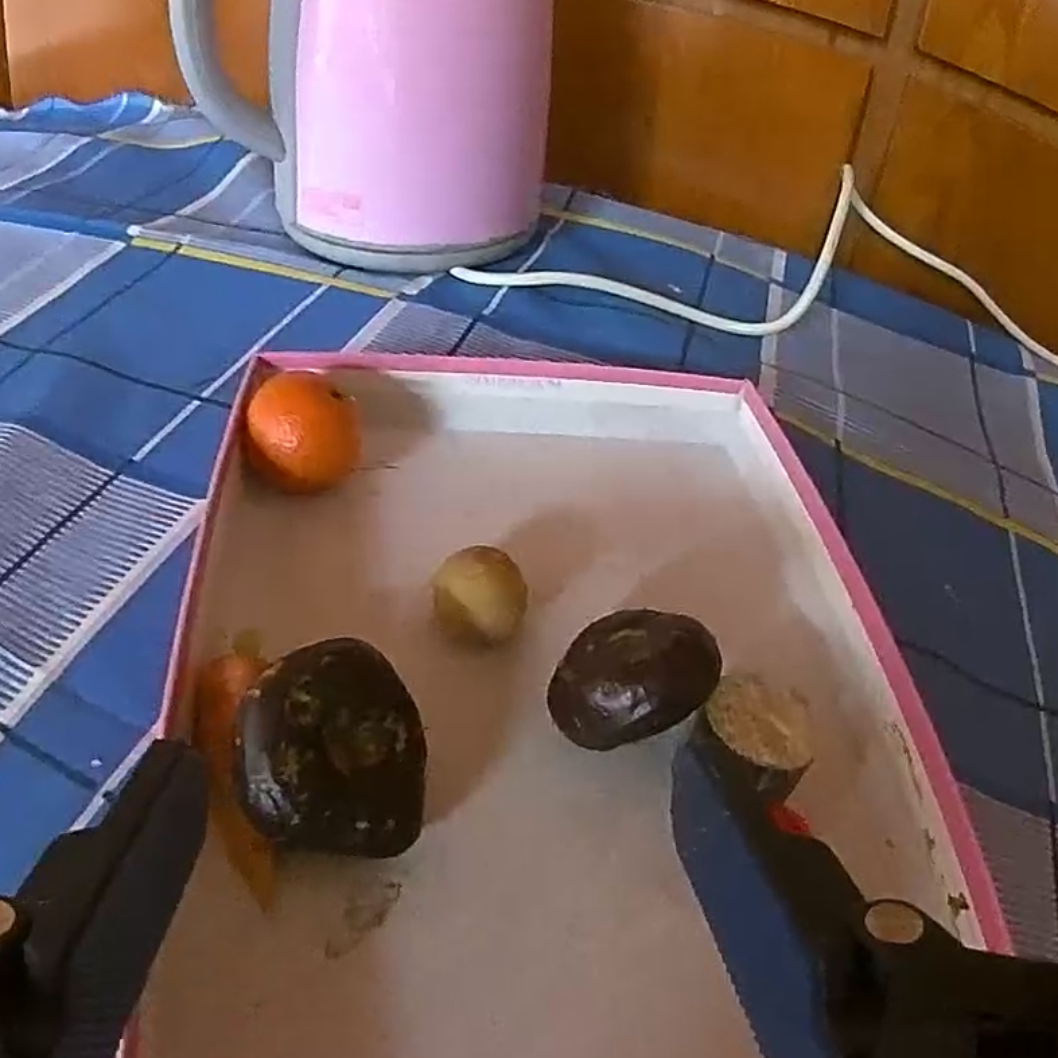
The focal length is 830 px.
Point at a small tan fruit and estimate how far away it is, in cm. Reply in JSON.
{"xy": [477, 587], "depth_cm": 22.6}
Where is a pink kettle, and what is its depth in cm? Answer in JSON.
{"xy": [401, 131], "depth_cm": 36.2}
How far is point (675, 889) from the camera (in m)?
0.18
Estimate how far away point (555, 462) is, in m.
0.30
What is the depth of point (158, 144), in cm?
55.5
